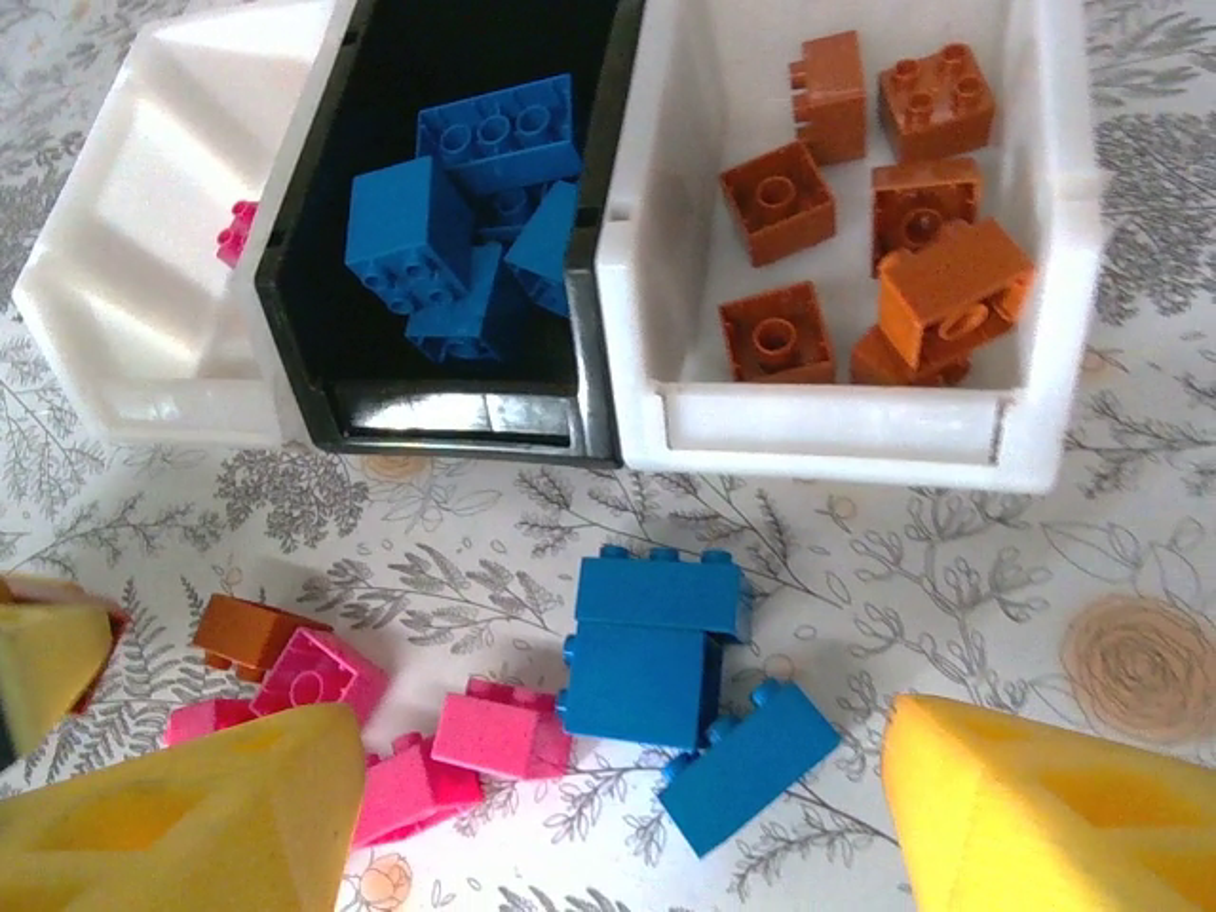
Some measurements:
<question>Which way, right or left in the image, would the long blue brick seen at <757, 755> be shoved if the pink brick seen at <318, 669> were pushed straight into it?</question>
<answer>right</answer>
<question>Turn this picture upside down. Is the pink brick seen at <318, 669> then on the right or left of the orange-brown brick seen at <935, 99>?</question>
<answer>right</answer>
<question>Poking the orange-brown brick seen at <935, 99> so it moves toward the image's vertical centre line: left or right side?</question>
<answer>right</answer>
